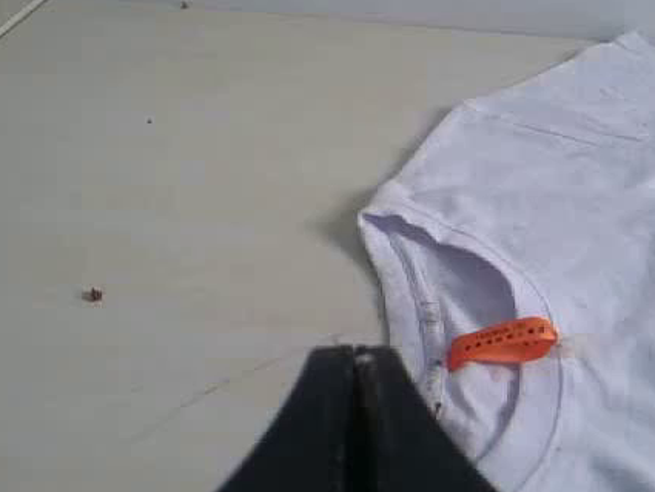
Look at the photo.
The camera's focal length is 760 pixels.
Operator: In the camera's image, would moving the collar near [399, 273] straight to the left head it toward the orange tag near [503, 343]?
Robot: no
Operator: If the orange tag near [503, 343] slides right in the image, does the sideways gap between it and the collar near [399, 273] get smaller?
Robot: no
